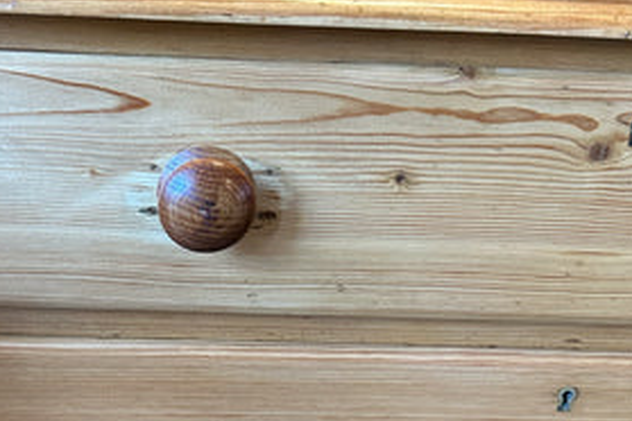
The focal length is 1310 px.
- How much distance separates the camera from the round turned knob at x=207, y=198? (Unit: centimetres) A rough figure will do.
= 74
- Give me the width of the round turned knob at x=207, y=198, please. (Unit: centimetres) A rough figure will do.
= 6
